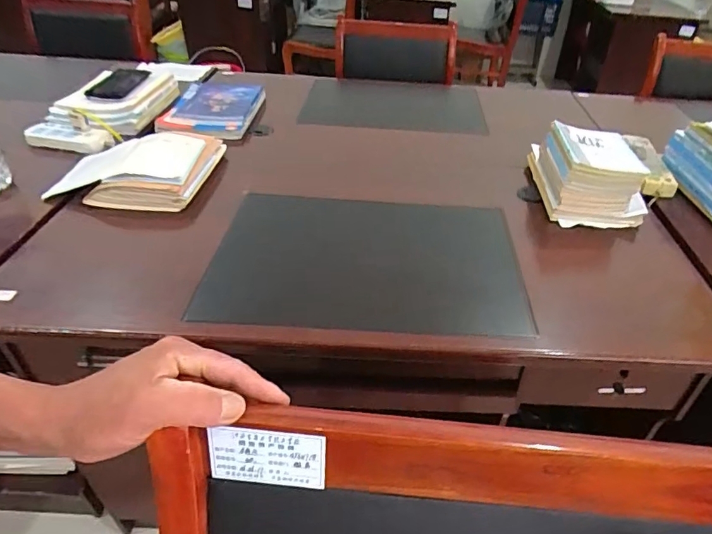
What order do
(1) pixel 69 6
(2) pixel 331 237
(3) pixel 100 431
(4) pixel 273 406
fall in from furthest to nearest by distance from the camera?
(1) pixel 69 6, (2) pixel 331 237, (4) pixel 273 406, (3) pixel 100 431

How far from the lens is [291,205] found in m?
0.999

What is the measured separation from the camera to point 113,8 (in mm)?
1958

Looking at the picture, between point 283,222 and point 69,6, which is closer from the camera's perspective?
point 283,222

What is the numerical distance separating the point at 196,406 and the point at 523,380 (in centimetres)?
57.6

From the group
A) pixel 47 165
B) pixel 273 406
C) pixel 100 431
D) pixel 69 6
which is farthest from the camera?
pixel 69 6

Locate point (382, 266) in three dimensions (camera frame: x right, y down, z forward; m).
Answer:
(0.052, -0.002, 0.904)

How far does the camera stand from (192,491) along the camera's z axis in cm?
34.9

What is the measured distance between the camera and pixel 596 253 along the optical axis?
3.064ft

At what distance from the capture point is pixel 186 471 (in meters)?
0.344

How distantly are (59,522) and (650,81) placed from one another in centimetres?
246.5

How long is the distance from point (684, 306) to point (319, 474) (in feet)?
2.342

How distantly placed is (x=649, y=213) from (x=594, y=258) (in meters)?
0.165

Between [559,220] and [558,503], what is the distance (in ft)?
2.405

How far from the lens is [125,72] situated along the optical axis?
1.537 m

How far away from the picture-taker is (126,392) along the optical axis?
0.311 metres

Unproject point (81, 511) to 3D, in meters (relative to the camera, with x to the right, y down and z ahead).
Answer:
(-0.695, 0.626, 1.345)

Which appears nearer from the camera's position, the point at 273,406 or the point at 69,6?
the point at 273,406

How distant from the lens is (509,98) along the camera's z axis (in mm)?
1519

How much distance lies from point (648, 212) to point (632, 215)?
0.135 feet

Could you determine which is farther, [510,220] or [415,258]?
[510,220]

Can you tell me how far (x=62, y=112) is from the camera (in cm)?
129.8

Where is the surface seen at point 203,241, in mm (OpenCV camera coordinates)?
(-302, -53, 1014)
